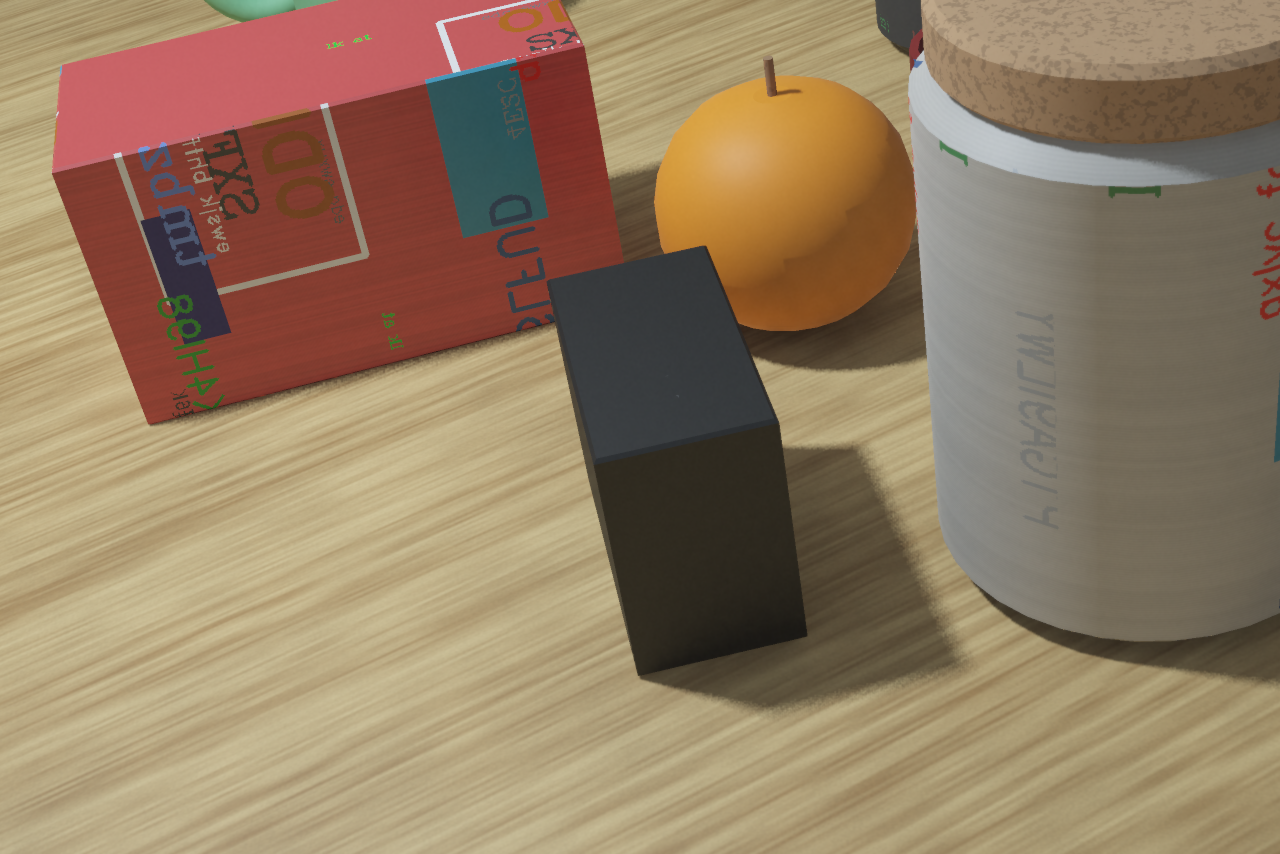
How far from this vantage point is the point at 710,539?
37.6 centimetres

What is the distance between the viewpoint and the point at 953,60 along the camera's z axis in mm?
327

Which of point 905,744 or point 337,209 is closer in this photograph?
point 905,744

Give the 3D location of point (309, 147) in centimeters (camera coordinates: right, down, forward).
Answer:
(-8.4, -7.1, 46.8)

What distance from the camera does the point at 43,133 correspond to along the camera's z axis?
2.198 ft

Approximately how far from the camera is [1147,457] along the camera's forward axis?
1.132 feet

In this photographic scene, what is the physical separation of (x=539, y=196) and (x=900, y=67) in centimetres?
17.3

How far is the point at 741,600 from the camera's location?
1.270 ft

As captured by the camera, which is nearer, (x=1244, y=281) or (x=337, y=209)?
(x=1244, y=281)

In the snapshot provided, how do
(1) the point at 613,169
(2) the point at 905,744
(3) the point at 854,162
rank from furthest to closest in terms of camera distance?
(1) the point at 613,169 → (3) the point at 854,162 → (2) the point at 905,744

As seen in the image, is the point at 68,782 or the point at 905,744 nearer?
the point at 905,744

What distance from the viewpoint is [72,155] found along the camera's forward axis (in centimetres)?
46.1

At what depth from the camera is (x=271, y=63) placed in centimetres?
48.9

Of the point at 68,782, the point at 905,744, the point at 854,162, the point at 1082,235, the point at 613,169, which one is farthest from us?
the point at 613,169

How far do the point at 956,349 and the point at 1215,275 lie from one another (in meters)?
0.056

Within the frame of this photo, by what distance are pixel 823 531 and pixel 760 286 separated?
0.071 meters

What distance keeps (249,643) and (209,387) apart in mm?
102

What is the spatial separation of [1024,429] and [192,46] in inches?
10.66

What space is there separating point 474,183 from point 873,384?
11.7 centimetres

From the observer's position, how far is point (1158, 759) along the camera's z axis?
355 mm

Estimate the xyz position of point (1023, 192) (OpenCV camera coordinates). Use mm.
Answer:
(67, -41, 322)

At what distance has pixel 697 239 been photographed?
1.519 ft

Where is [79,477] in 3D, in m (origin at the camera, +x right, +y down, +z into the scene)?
(-0.149, 0.013, 0.488)
